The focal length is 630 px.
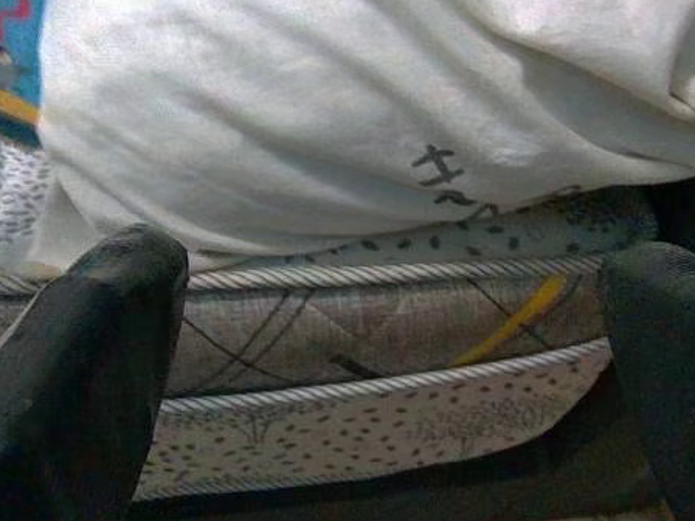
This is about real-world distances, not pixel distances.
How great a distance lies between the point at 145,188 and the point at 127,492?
19.3cm

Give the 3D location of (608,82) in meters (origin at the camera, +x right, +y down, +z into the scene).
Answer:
(0.091, -0.062, 0.219)

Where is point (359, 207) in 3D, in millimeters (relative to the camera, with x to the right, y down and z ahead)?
(5, -22, 260)

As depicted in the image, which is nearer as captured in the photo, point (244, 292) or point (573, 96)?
point (573, 96)

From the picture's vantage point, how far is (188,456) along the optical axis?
1.186 ft

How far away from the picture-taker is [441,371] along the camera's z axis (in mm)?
335

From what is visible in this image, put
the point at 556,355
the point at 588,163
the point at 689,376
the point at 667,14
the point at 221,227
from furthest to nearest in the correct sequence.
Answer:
1. the point at 556,355
2. the point at 221,227
3. the point at 588,163
4. the point at 667,14
5. the point at 689,376

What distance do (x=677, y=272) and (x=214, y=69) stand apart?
18.7cm

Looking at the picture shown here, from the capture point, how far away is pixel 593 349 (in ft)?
1.172

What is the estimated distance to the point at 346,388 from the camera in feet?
1.056

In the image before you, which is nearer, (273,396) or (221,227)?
(221,227)

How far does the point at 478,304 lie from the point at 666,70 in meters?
0.139

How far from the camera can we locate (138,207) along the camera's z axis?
0.262m

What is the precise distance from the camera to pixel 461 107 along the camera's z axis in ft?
0.746

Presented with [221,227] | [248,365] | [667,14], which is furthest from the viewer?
[248,365]

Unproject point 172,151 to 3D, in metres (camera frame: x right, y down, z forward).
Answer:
(-0.068, -0.043, 0.245)

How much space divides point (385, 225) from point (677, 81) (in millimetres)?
124

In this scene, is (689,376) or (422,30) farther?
(422,30)

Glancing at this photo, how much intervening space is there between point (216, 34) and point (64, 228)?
11.5 centimetres

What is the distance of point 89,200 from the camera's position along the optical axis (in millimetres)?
267

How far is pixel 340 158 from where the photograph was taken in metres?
0.243

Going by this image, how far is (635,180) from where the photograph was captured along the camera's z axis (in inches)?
9.73
